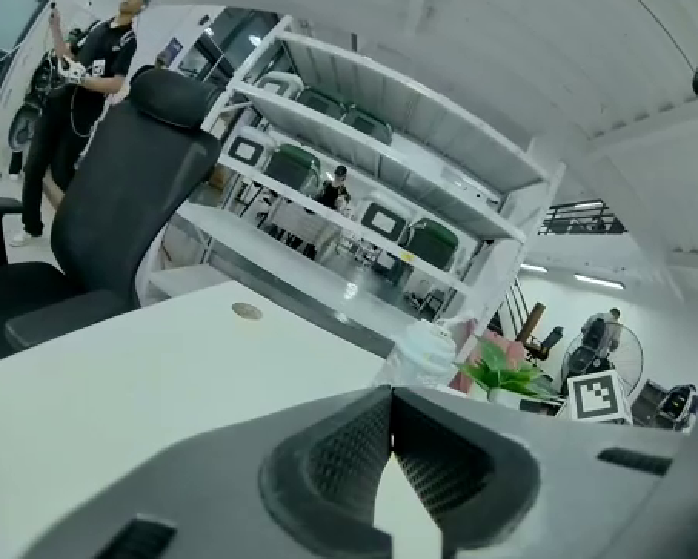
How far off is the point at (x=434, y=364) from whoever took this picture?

around 29.5 centimeters

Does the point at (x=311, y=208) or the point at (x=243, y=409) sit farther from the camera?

the point at (x=311, y=208)

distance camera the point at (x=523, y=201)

around 126.3 centimeters

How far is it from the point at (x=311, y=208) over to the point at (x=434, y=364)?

around 100.6 centimeters

